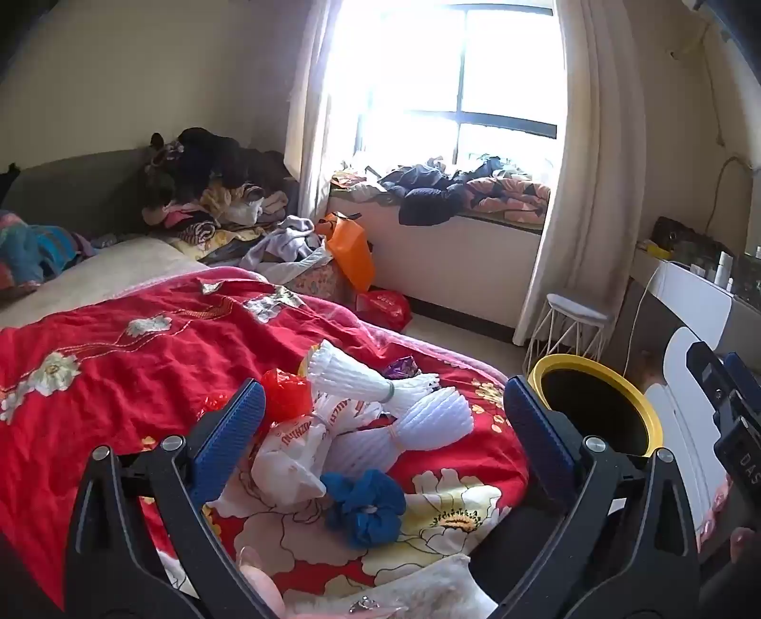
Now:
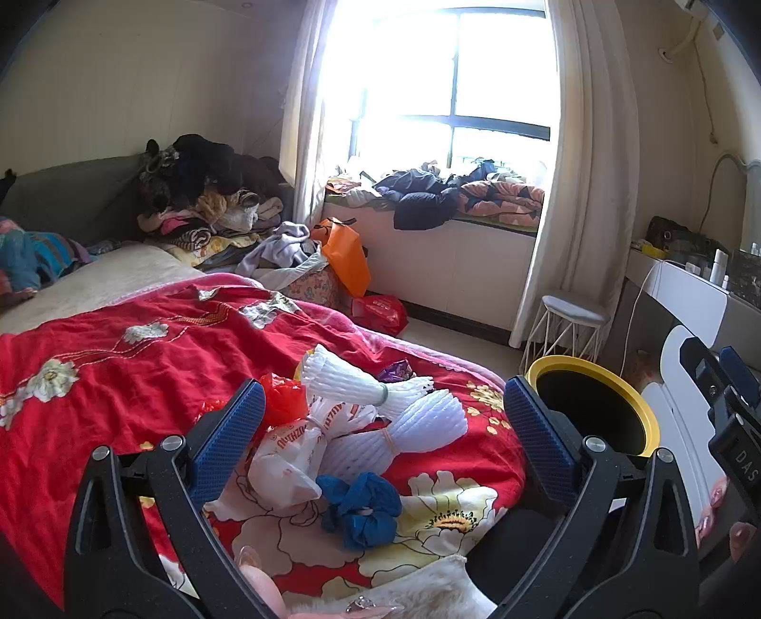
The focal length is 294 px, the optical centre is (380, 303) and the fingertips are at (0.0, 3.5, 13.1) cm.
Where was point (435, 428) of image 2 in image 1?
[441, 426]
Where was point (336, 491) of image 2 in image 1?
[341, 488]
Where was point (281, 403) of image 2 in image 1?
[287, 399]
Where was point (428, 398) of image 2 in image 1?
[435, 396]
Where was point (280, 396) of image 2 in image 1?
[285, 392]
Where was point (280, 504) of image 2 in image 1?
[284, 501]
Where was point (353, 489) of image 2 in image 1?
[358, 486]
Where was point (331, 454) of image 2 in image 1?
[336, 450]
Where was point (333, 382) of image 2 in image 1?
[339, 378]
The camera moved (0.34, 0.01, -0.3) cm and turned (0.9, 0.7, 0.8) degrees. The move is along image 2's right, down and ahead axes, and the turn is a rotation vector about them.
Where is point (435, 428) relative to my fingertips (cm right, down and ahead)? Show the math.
In image 1: (441, 426)
Lens distortion: small
With the camera's turn undone = (441, 426) rotated by (-0.9, -0.7, -0.8) degrees = (439, 430)
Shift in x = 439 - 435 = 4 px, too small to triangulate
Estimated depth ≈ 22.6 cm
Right of the camera ≈ 4.6 cm
Down from the camera ≈ 10.4 cm
Offset = (right, down, depth) - fingertips = (4.6, 10.4, 22.6) - (0.0, 3.5, 13.1) = (4.6, 6.9, 9.5) cm
Would the fingertips close on that exact spot? no
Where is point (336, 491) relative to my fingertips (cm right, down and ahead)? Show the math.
In image 1: (341, 488)
Lens distortion: too large to triangulate
Estimated depth ≈ 18.4 cm
Right of the camera ≈ -3.2 cm
Down from the camera ≈ 13.9 cm
Offset = (right, down, depth) - fingertips = (-3.2, 13.9, 18.4) - (0.0, 3.5, 13.1) = (-3.2, 10.4, 5.3) cm
Would the fingertips close on that exact spot? no
